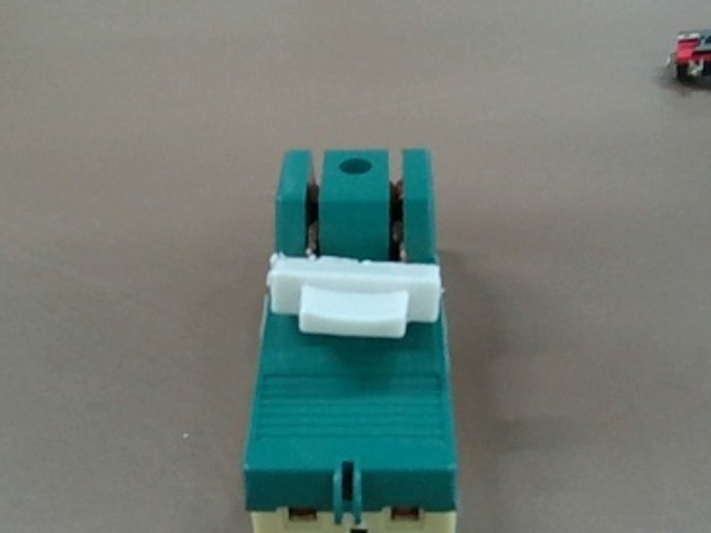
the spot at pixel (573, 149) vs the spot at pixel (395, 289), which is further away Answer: The spot at pixel (573, 149).
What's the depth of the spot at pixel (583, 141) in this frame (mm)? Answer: 322 millimeters.
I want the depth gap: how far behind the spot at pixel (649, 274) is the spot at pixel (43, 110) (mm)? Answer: 117 millimeters.
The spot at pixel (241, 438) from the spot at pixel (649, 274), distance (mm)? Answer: 142 millimeters.
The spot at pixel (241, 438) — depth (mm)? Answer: 193 millimeters.
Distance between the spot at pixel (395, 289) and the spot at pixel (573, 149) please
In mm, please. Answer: 177 millimeters.
